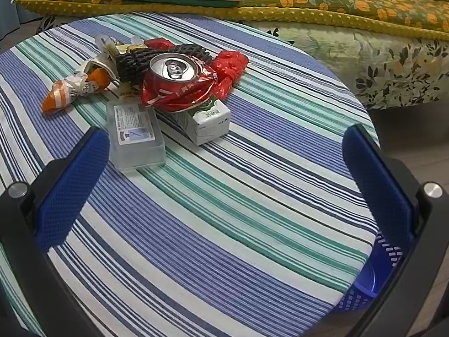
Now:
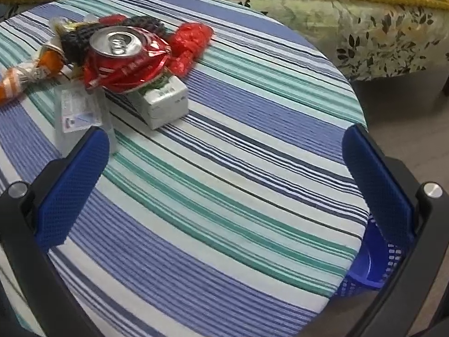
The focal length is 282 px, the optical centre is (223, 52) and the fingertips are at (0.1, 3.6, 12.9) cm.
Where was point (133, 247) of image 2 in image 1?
[180, 245]
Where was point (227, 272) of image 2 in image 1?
[259, 267]
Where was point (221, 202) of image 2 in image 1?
[255, 209]
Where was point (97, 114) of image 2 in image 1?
[150, 129]
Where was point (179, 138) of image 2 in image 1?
[220, 154]
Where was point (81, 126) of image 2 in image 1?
[135, 140]
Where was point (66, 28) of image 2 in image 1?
[119, 49]
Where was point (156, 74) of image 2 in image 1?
[204, 98]
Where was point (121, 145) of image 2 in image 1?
[169, 158]
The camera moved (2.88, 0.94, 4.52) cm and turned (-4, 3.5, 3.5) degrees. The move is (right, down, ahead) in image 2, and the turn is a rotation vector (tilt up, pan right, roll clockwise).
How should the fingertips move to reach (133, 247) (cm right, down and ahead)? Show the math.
In image 1: (180, 245)
Lens distortion: too large to triangulate
Depth by eye ~ 17.4 cm
Right of the camera ~ -7.1 cm
Down from the camera ~ 15.2 cm
Offset = (right, down, depth) - fingertips = (-7.1, 15.2, 17.4) - (0.1, 3.6, 12.9) = (-7.2, 11.6, 4.5) cm
Between the fingers? no
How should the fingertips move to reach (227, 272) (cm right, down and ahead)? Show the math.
In image 1: (259, 267)
Lens distortion: too large to triangulate
Depth by eye ~ 16.5 cm
Right of the camera ~ 0.3 cm
Down from the camera ~ 16.6 cm
Offset = (right, down, depth) - fingertips = (0.3, 16.6, 16.5) - (0.1, 3.6, 12.9) = (0.2, 13.0, 3.6) cm
Between the fingers? no
